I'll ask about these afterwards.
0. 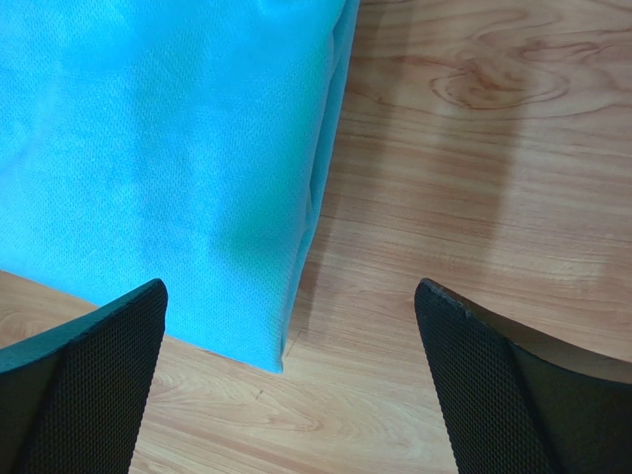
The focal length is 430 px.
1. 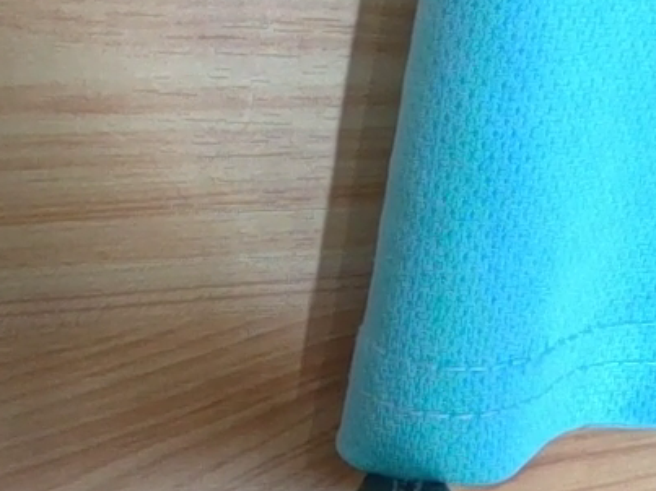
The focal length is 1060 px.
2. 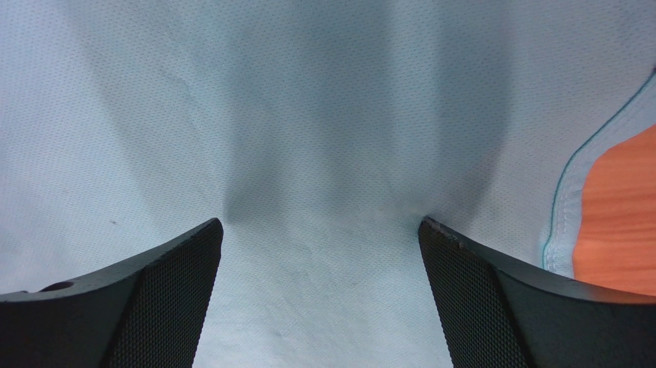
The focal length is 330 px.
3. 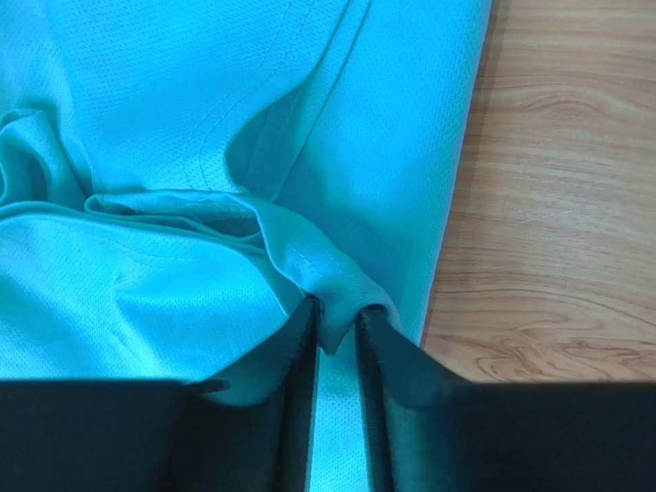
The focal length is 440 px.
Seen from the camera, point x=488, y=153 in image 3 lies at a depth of 139 mm.
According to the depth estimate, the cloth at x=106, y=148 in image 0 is 173 mm from the camera.
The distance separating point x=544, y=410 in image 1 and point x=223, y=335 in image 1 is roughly 45 mm.
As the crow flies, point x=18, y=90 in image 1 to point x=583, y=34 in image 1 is 64 mm.
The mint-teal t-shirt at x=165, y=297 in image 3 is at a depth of 170 mm.
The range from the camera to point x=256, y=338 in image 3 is 166 mm.
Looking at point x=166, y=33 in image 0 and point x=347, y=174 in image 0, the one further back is point x=347, y=174 in image 0.
